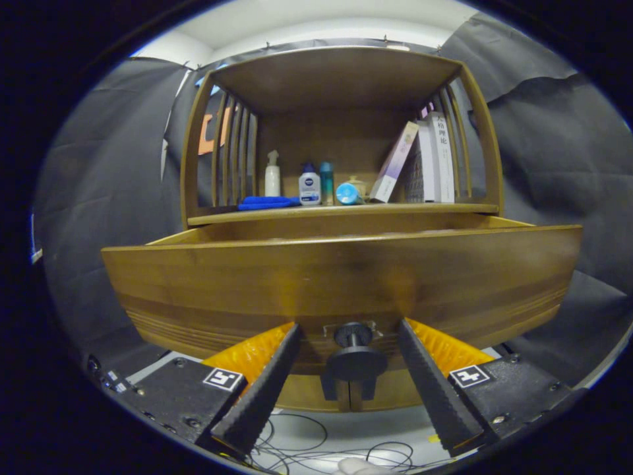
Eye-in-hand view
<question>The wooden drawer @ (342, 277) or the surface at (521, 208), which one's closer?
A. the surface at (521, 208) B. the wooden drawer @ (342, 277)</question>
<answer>B</answer>
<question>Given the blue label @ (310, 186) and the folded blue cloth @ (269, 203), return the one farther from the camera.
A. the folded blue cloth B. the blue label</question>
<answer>B</answer>
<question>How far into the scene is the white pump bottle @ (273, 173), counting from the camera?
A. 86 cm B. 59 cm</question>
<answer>B</answer>
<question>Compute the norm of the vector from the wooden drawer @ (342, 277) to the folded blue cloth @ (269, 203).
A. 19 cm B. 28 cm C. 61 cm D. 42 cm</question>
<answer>D</answer>
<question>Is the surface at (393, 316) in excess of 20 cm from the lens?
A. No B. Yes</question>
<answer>A</answer>
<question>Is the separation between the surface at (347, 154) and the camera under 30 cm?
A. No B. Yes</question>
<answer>A</answer>
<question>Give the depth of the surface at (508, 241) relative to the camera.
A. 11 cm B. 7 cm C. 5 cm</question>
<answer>A</answer>
